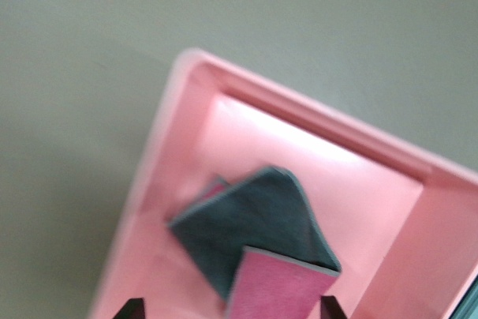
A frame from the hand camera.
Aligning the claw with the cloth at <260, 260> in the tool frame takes 1.8 centimeters to the right and 2.5 centimeters down.
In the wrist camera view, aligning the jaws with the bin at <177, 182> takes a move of 6.4 centimeters to the left and 5.1 centimeters up.
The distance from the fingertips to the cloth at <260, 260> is 13.9 centimeters.
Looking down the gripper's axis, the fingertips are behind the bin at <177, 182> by 14.8 centimeters.
